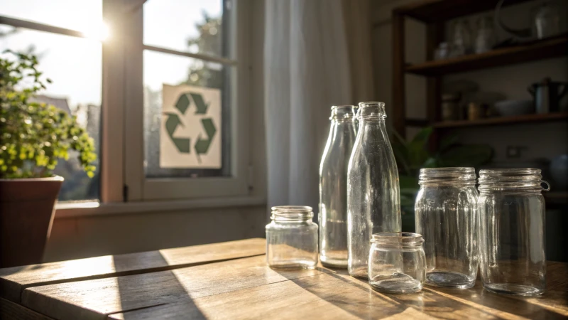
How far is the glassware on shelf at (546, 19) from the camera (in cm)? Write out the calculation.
Edges: (546, 3), (546, 37)
Physical span ≈ 15.3 cm
Apparent span = 37 - 3 = 34 px
Focal length ≈ 480 px
Depth = focal length * physical span / apparent span = 480 * 15.3 / 34 = 216.0 cm
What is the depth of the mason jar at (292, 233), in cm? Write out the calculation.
Edges: (291, 205), (291, 269)
Physical span ≈ 12.2 cm
Apparent span = 269 - 205 = 64 px
Depth = focal length * physical span / apparent span = 480 * 12.2 / 64 = 91.5 cm
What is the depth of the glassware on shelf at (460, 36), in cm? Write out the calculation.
Edges: (463, 19), (458, 56)
Physical span ≈ 19.1 cm
Apparent span = sqrt((463 - 458)^2 + (56 - 19)^2) = 37 px
Depth = focal length * physical span / apparent span = 480 * 19.1 / 37 = 247.8 cm
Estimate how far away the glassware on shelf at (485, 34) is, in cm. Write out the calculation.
Edges: (487, 15), (483, 52)
Physical span ≈ 18.3 cm
Apparent span = sqrt((487 - 483)^2 + (52 - 15)^2) = 37 px
Depth = focal length * physical span / apparent span = 480 * 18.3 / 37 = 237.4 cm
